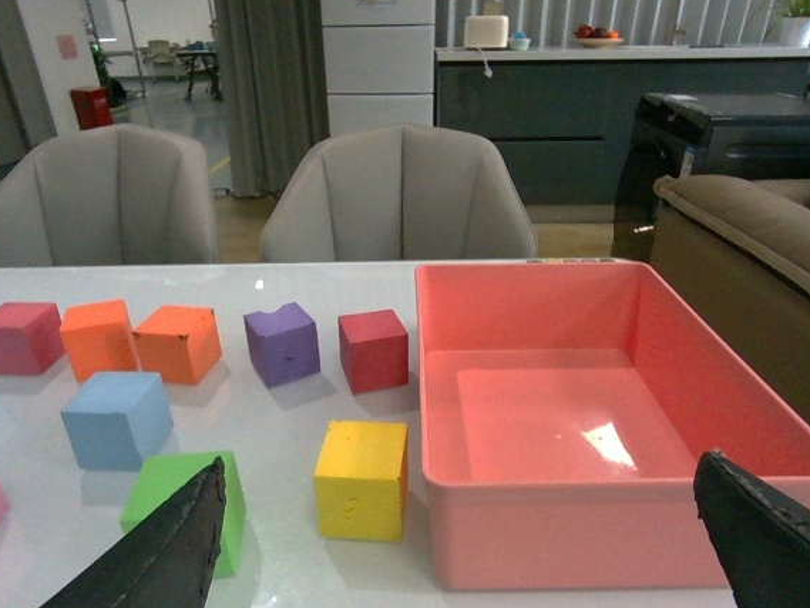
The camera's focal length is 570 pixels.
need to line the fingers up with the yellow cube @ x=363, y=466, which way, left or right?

Left.

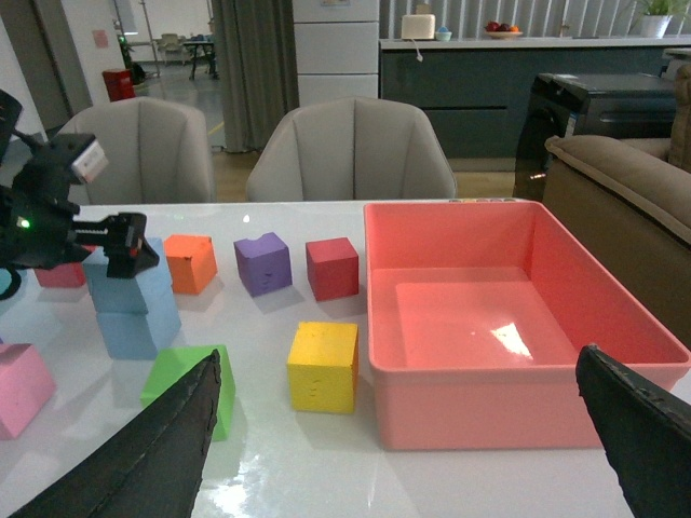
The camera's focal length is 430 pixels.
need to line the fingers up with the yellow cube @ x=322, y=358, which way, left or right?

Left.

